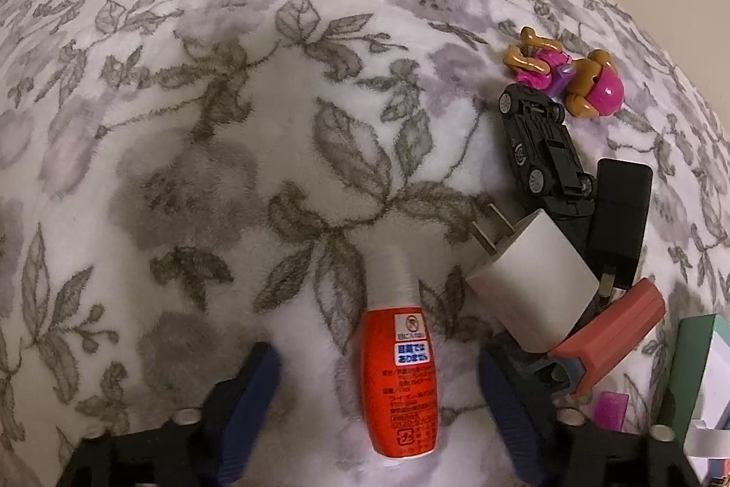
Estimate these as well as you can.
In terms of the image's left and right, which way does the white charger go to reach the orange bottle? left
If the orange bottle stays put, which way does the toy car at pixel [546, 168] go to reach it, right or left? left
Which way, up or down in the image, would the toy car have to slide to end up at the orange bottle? down
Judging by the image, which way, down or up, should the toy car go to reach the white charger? down
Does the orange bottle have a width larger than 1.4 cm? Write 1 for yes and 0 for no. 1
